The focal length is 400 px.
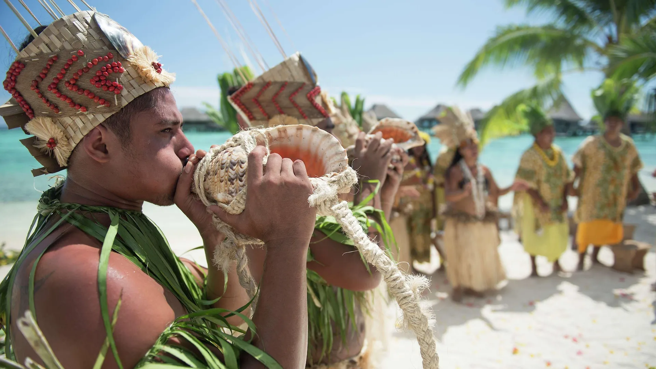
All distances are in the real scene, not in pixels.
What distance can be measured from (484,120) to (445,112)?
7.98 metres

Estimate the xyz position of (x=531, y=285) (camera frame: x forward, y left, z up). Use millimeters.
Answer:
(6031, -3066, -1521)

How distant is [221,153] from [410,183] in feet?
16.9

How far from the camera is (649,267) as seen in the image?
639cm

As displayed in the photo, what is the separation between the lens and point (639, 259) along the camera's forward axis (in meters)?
6.21

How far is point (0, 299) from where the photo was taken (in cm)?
127

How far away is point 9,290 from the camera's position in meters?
1.11

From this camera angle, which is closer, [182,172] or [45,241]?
[45,241]

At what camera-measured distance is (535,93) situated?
12.3 meters

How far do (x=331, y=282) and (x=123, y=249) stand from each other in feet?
2.95

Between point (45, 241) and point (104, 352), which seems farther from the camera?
point (45, 241)

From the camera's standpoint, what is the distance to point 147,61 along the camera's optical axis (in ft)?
4.19

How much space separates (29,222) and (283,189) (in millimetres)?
15208

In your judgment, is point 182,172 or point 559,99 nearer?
point 182,172

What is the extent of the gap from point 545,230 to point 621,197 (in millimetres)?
1305

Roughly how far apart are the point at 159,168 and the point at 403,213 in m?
5.35

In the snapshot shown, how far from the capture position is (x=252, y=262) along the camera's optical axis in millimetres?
1707

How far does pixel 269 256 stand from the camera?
1.12 m

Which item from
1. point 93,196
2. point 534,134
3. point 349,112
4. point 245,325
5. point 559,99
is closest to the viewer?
point 93,196

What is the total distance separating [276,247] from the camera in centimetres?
112

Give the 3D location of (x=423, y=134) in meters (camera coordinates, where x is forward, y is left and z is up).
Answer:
(6.32, -1.51, 0.79)

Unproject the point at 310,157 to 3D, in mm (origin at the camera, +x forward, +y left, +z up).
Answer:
(1353, 59, 92)

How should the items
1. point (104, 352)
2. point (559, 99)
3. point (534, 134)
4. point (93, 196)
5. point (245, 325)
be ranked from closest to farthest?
point (104, 352) → point (93, 196) → point (245, 325) → point (534, 134) → point (559, 99)
